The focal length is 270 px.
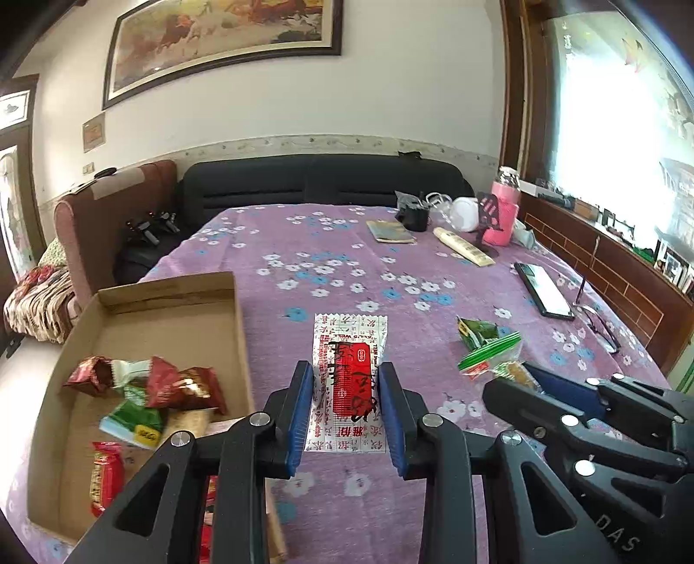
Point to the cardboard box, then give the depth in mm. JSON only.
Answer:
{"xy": [174, 300], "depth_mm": 283}

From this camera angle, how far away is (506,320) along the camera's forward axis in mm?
309

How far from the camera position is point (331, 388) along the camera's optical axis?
0.118 meters

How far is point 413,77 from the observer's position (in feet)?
4.114

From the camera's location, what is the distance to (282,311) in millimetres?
309

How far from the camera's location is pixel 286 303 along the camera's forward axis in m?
0.322

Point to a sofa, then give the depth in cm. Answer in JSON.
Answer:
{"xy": [321, 182], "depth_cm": 140.2}

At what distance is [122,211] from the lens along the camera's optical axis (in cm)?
94.3

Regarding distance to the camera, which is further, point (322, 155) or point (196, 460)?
point (322, 155)

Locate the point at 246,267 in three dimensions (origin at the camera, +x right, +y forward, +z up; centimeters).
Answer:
(-14.8, 39.0, 4.8)

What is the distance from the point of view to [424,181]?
57.20 inches

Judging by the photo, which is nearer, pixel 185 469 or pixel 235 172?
pixel 185 469

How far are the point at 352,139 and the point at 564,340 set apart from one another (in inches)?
64.88

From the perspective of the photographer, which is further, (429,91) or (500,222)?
(429,91)

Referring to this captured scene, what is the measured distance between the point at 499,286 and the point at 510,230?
0.233 meters

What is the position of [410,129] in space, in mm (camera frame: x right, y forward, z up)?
(445, 1464, 1127)

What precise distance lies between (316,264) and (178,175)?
1.755 metres

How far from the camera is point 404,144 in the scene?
59.55 inches

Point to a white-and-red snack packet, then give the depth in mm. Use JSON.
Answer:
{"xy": [349, 382], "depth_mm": 118}

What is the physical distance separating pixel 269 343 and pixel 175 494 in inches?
8.79
